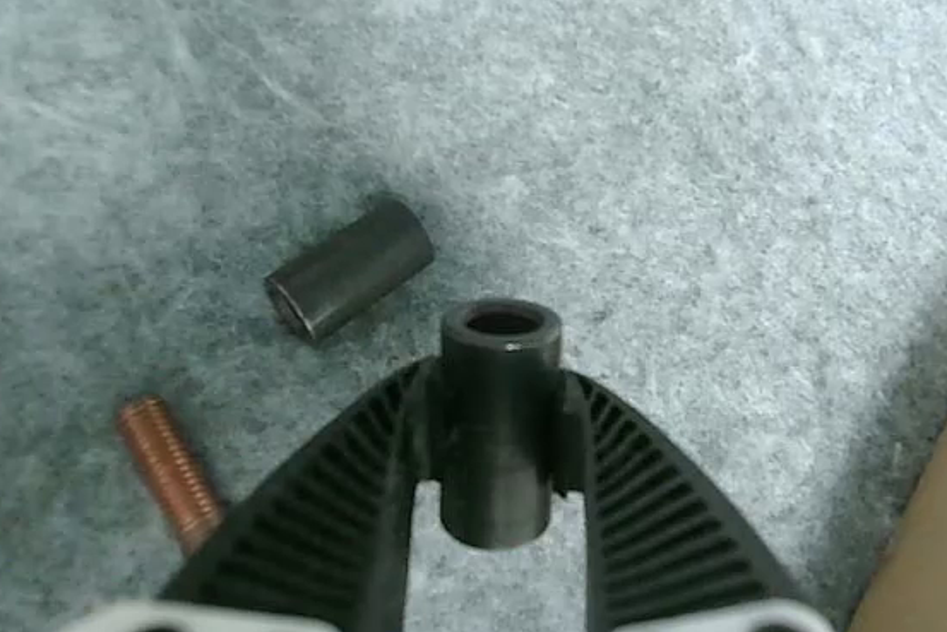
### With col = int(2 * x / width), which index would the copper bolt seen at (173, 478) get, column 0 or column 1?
column 0

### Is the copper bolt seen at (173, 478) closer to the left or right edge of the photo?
left

